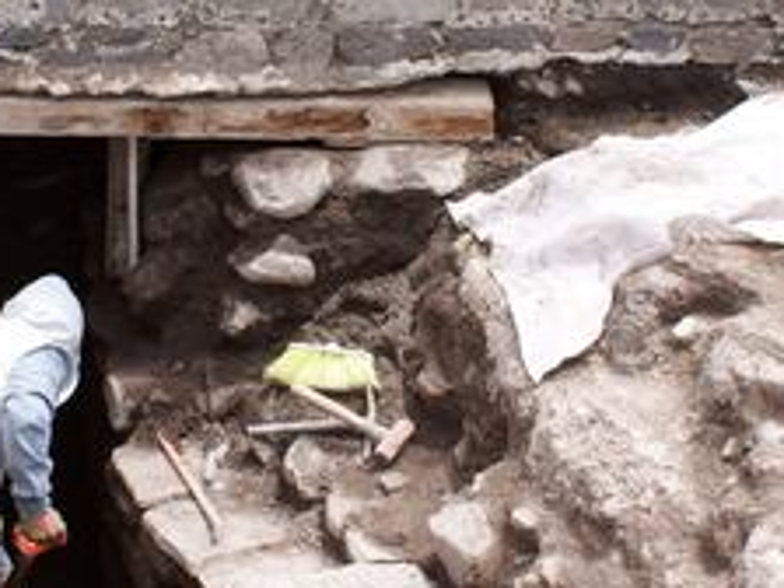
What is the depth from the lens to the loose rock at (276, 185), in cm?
559.8
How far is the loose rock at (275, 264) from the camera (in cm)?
558.2
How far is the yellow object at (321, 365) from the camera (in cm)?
549.2
